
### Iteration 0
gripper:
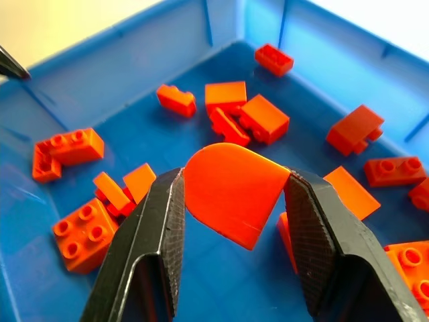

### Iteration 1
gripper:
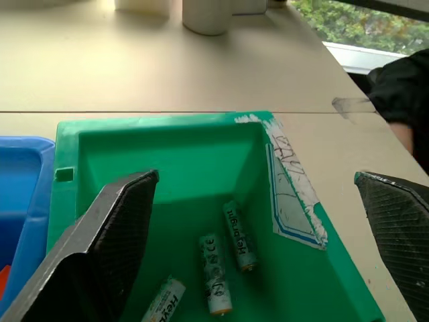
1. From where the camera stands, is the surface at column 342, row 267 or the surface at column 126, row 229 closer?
surface at column 126, row 229
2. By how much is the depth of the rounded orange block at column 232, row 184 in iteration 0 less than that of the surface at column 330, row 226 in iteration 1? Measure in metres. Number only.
0.038
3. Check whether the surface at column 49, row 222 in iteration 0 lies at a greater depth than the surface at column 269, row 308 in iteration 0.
Yep
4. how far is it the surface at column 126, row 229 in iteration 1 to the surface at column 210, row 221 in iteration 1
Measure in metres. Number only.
0.150
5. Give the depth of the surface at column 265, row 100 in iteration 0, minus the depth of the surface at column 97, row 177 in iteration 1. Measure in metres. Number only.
0.031
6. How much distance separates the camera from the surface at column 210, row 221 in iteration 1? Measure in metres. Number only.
0.215
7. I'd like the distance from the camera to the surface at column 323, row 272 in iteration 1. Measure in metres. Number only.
0.127
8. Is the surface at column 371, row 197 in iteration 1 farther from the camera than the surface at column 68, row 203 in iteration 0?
Nope
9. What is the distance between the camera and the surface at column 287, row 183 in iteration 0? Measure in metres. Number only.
0.096
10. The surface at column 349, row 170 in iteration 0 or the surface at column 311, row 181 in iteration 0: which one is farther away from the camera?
surface at column 349, row 170 in iteration 0
